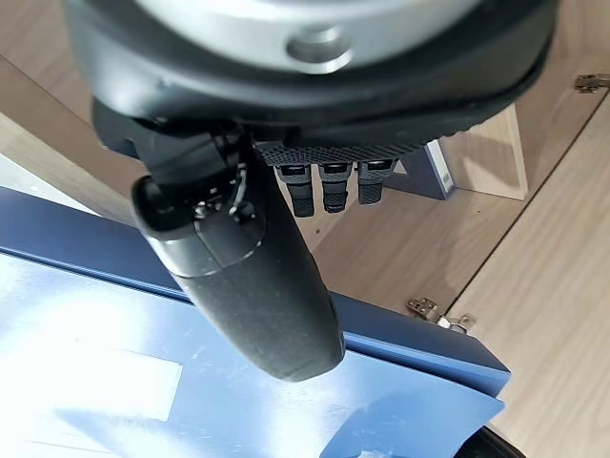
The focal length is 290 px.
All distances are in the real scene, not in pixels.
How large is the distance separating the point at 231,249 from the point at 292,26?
0.131 ft

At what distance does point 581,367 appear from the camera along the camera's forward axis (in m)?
0.37

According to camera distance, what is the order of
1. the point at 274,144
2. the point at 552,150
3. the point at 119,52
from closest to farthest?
1. the point at 119,52
2. the point at 274,144
3. the point at 552,150

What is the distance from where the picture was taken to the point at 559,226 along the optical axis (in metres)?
0.44

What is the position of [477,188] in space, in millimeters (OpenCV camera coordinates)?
(318, -93, 531)

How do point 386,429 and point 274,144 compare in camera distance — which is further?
point 386,429

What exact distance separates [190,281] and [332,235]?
0.62m

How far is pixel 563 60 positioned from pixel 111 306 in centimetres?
83.4

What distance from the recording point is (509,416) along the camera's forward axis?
378 mm

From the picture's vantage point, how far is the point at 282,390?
0.18m

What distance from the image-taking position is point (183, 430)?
0.624 feet

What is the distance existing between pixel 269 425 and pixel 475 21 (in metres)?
0.22

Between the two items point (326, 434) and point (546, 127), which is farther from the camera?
point (546, 127)

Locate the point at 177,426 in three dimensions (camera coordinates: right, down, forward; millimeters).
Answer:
(-82, 122, 189)

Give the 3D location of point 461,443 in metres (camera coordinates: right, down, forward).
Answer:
(0.104, 0.135, 0.190)

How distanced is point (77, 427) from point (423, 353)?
223mm

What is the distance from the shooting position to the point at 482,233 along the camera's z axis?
0.49m

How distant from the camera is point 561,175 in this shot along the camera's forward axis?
0.47 m

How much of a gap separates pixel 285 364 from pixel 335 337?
0.02 meters

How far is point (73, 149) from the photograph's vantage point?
15.6 centimetres

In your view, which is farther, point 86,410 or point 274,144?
point 86,410

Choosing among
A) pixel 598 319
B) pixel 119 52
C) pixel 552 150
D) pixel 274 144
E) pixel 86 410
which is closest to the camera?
pixel 119 52

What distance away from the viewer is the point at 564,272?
41.5cm
